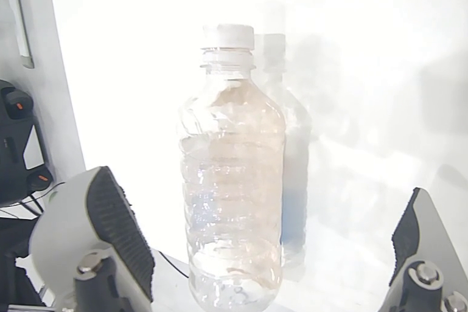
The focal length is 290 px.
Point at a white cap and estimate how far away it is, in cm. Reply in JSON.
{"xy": [223, 36], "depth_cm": 14.6}
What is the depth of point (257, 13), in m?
0.177
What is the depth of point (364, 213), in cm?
18.4
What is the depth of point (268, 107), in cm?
16.7
